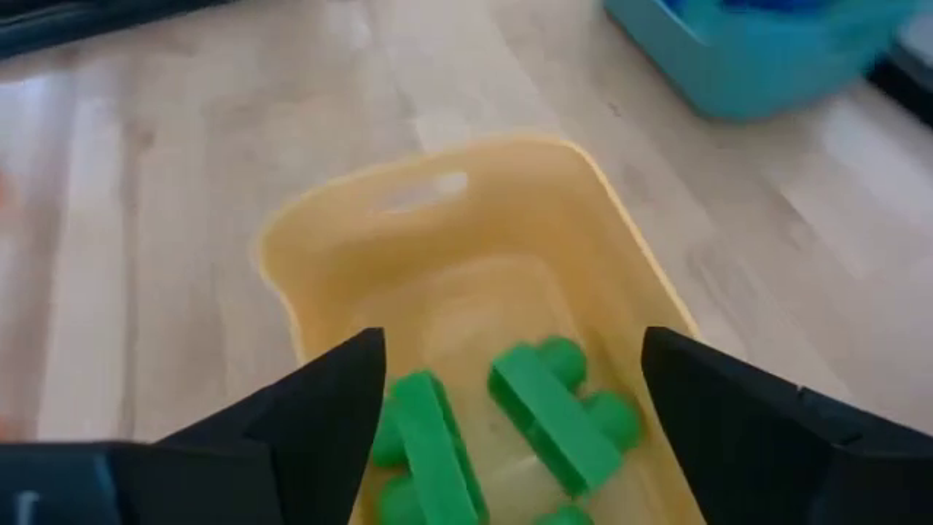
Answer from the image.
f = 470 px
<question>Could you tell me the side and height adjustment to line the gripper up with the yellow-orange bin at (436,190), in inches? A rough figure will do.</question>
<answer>1 inch to the left / 1 inch up</answer>
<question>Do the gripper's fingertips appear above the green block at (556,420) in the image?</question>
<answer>yes</answer>
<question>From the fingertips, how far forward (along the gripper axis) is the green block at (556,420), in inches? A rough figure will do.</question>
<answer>2 inches</answer>
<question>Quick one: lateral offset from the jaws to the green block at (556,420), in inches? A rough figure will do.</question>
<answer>1 inch to the right</answer>
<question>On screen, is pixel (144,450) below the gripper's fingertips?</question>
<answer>yes</answer>
